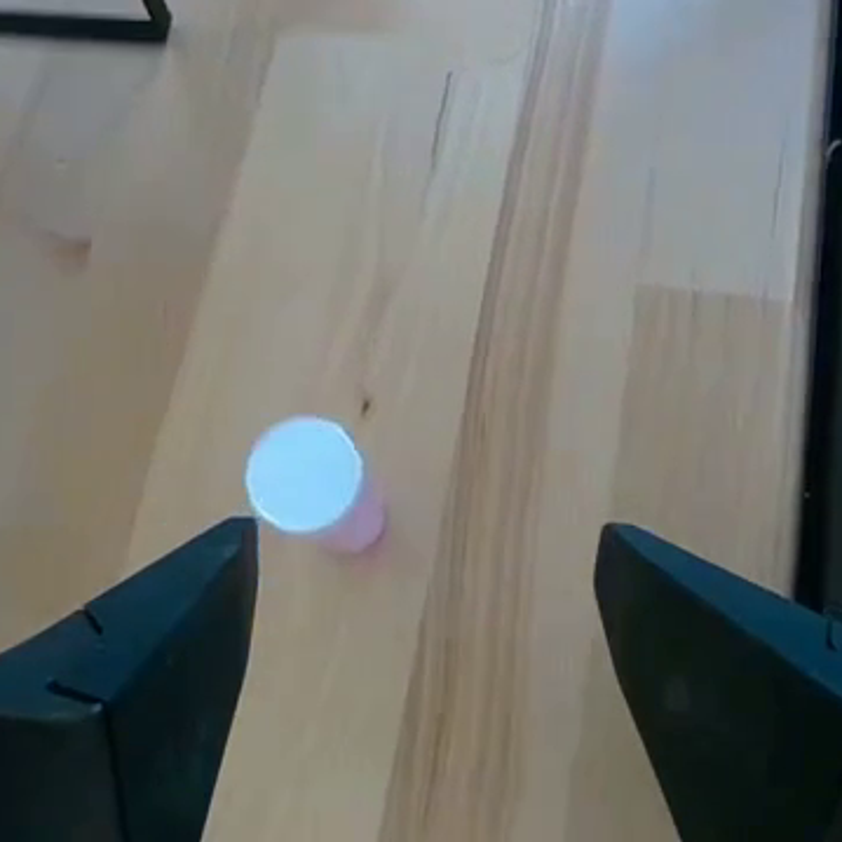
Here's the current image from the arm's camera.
What's the approach distance from the fingertips to the white cap? Give it in centimetres.
Answer: ~6.0 centimetres.
How far must the arm move sideways so the gripper is aligned with the white cap? Give it in centimetres.
Answer: 2.2 centimetres to the left.
